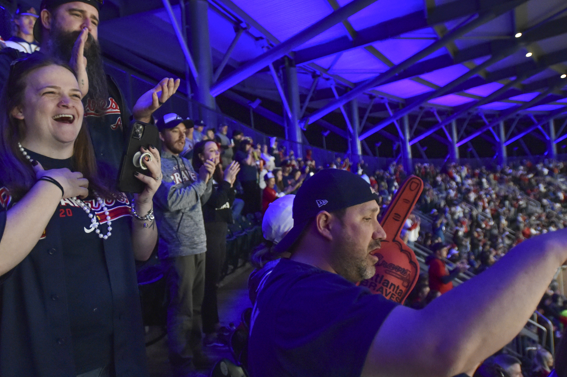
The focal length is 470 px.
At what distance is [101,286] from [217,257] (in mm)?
2727

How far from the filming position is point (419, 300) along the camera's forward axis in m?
7.06

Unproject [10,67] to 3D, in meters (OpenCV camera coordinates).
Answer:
(-0.88, -0.39, 1.48)

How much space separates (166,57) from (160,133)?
13163mm

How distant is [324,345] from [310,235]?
50cm

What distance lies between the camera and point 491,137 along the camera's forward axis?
117ft

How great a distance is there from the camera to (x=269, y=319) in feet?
3.87

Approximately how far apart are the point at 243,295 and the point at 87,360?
4307 mm

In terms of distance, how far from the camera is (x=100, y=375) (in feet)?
4.78

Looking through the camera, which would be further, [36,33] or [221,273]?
[221,273]

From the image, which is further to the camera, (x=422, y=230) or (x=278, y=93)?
(x=278, y=93)

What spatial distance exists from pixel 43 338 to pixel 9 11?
580 cm

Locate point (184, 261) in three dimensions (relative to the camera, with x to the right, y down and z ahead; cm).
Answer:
(-70, 52, 327)

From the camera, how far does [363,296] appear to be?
3.43 feet

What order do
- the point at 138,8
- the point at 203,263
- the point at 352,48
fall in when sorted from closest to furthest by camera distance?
the point at 203,263, the point at 138,8, the point at 352,48

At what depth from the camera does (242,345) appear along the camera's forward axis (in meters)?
2.30

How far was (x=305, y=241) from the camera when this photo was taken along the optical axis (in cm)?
147

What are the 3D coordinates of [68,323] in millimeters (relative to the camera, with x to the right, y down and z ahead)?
(-628, 393, 1339)

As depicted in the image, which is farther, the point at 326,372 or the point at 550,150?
the point at 550,150

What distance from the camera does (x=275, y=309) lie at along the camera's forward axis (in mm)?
1175

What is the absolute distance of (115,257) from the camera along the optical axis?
1515mm

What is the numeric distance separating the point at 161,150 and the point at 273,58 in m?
8.77

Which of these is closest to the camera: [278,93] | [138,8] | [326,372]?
[326,372]
